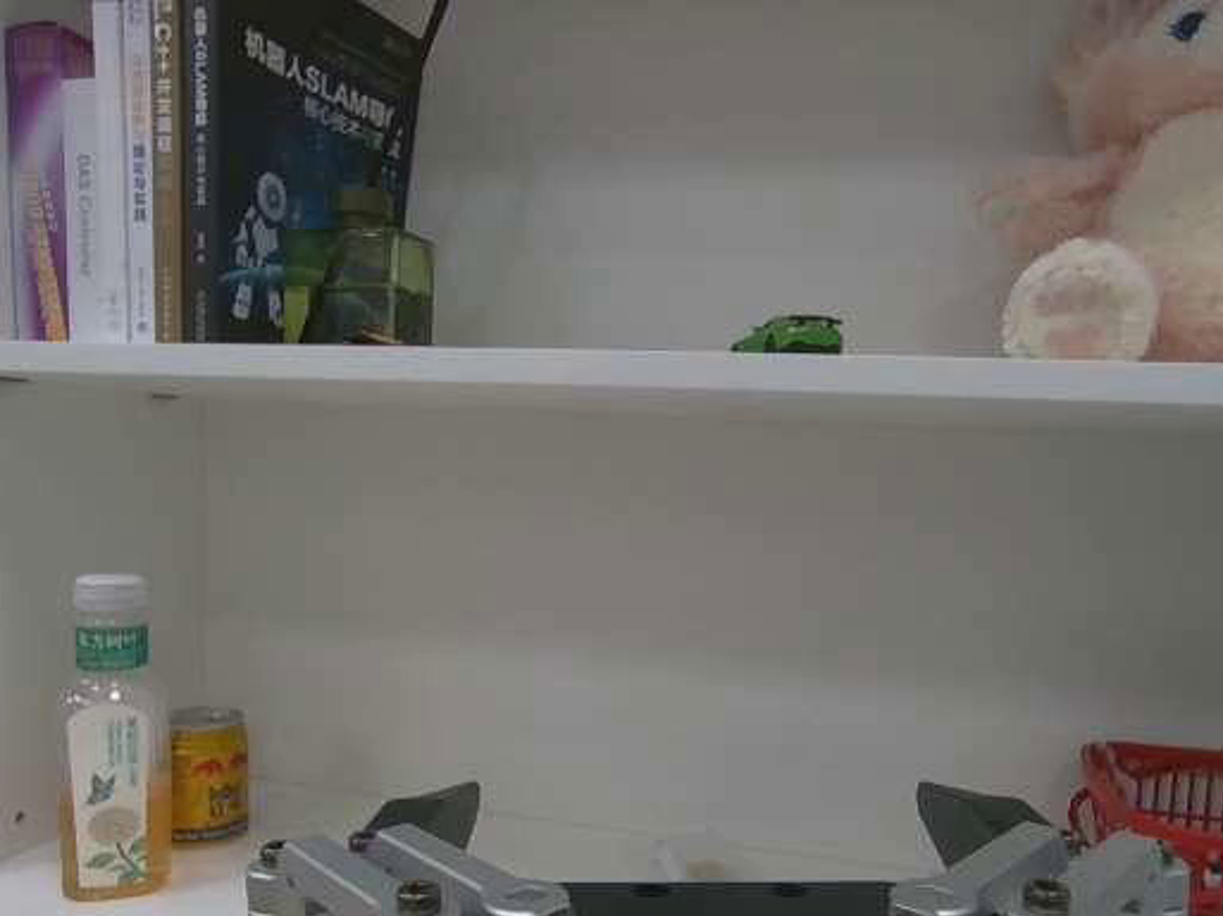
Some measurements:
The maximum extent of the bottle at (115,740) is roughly 207 mm.
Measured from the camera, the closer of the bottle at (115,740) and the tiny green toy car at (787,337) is the tiny green toy car.
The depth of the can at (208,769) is 665 mm.
